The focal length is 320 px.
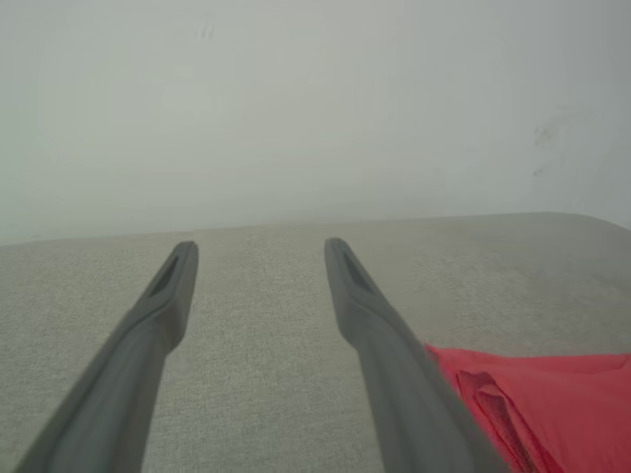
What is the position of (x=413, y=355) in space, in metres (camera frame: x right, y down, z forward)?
(0.019, 0.023, 0.066)

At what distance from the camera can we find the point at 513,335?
301 millimetres

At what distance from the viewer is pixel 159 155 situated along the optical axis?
54.5 centimetres

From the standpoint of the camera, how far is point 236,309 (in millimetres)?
292

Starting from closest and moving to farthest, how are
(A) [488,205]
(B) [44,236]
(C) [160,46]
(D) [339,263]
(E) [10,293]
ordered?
(D) [339,263] < (E) [10,293] < (C) [160,46] < (B) [44,236] < (A) [488,205]

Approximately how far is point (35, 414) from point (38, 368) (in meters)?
0.041

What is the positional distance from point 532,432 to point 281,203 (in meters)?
0.537

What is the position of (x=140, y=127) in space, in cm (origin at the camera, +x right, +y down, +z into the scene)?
(-29.9, -18.9, 51.3)

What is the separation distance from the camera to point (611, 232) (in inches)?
20.74

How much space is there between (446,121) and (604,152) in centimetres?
47.0

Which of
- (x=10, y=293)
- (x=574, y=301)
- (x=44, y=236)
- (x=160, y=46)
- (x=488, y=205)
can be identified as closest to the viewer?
(x=10, y=293)

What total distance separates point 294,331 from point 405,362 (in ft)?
0.729

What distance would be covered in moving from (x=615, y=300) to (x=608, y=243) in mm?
171

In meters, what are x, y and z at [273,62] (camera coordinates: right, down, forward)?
(-0.070, -0.294, 0.524)

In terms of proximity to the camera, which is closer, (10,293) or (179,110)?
(10,293)

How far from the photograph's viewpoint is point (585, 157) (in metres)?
0.820

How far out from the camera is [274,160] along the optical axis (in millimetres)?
608

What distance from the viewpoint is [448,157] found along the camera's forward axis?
0.713 metres

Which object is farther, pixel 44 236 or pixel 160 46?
pixel 44 236

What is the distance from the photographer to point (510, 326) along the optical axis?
0.311m

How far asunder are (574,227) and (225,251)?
1.735ft

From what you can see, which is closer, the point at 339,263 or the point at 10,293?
the point at 339,263

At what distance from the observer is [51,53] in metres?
0.426
